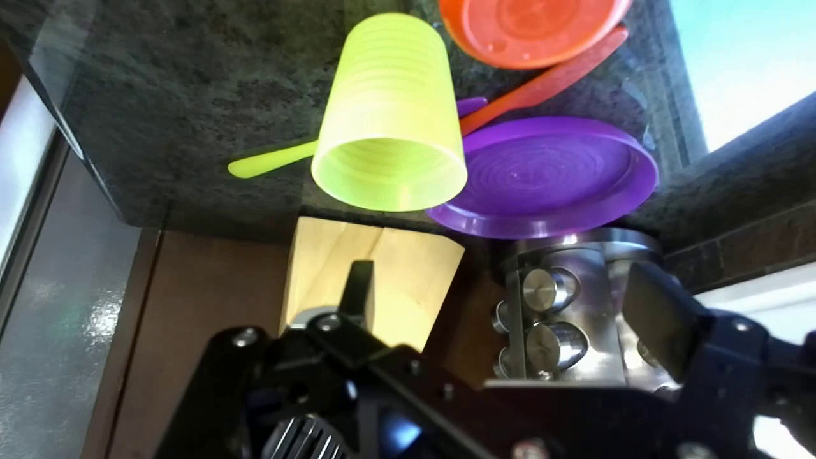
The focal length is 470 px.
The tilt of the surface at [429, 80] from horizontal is 82 degrees.
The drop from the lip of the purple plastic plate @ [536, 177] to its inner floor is 1.8 cm.
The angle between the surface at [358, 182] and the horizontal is 65 degrees.
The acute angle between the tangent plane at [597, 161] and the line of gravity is 89 degrees.
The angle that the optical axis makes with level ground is 23 degrees.
